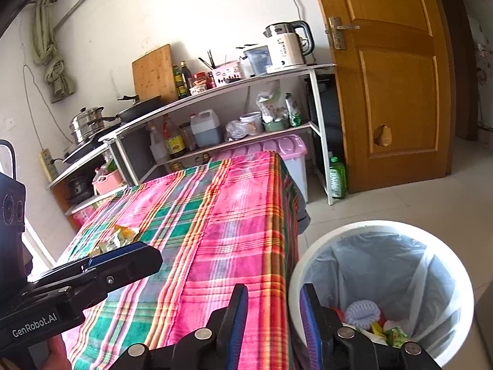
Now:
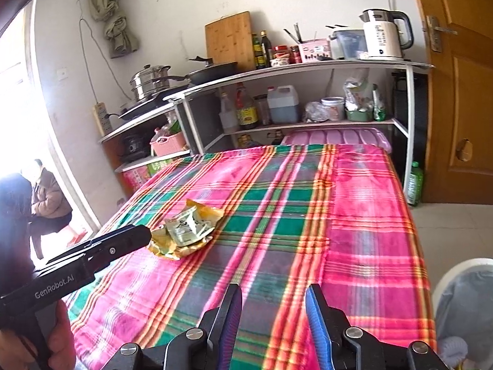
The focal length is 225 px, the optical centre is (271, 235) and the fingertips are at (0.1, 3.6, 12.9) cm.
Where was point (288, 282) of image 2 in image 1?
[172, 267]
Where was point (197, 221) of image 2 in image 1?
[120, 239]
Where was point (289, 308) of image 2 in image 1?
[170, 283]
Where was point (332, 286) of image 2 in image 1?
[199, 263]
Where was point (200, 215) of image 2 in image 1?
[123, 235]
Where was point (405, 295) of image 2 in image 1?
[254, 260]
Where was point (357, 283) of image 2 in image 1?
[217, 258]
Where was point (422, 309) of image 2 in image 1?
[267, 267]
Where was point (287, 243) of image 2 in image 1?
[176, 241]
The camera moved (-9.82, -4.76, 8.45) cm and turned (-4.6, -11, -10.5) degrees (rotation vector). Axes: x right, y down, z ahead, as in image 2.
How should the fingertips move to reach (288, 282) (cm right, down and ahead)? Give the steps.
In image 1: (172, 267)
Lens distortion: too large to triangulate
Depth by eye: about 22.0 cm
Right of the camera = (x - centre x) * depth / focal length = (288 - 271) * 22.0 / 225 = 1.7 cm
Down from the camera = (y - centre y) * depth / focal length = (282 - 235) * 22.0 / 225 = 4.6 cm
From the fingertips = (right, down, depth) - fingertips = (1.7, 4.6, 22.0) - (0.1, 3.6, 12.9) = (1.6, 1.0, 9.1) cm
Would the fingertips close on that exact spot? no
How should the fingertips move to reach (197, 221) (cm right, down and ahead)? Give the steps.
In image 1: (120, 239)
Lens distortion: too large to triangulate
Depth by eye: about 31.9 cm
Right of the camera: about -11.0 cm
Down from the camera: about -2.1 cm
From the fingertips = (right, down, depth) - fingertips = (-11.0, -2.1, 31.9) - (0.1, 3.6, 12.9) = (-11.1, -5.7, 19.0) cm
Would the fingertips close on that exact spot? no
